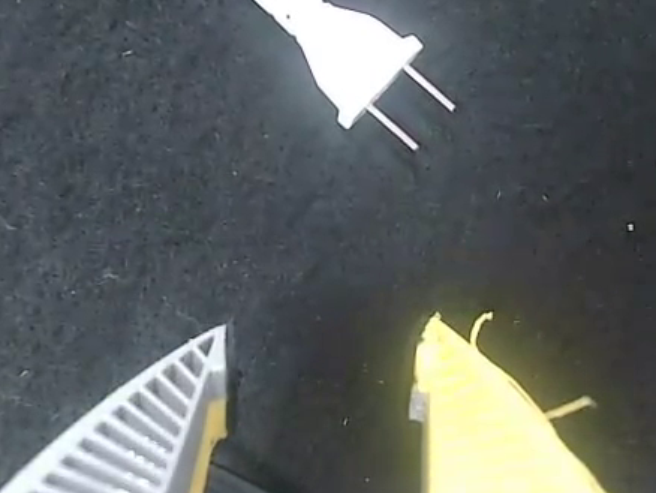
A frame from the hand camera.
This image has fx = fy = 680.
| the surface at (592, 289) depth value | 16.9 cm |
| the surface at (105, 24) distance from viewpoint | 17.0 cm |
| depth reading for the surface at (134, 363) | 15.9 cm |
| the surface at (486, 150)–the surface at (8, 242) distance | 11.8 cm |
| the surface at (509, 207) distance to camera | 17.0 cm |
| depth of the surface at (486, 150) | 17.1 cm |
